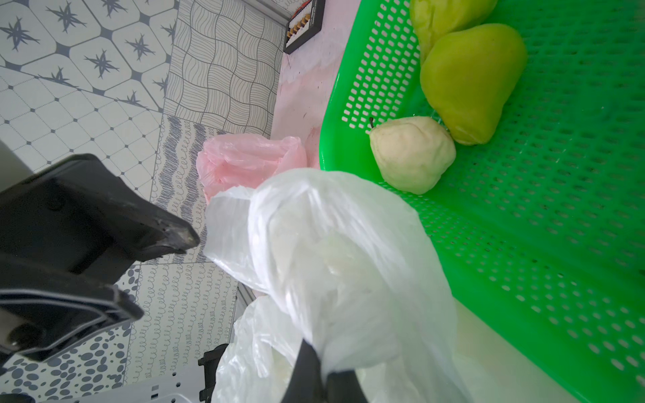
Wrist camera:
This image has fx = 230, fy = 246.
> If the goal is to get the green basket @ column 531, row 214 nearer the photo's vertical midline, should I tap its left or right side?
A. right
B. left
A. right
> Which way, right or left, should you tell someone standing behind the camera and facing the same way to turn so the green basket @ column 531, row 214 is straight ahead?
A. left
B. right
B. right
> Cutting the print down the middle and keeping only the right piece, would you still have most of the green pear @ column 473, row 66?
A. yes
B. no
A. yes
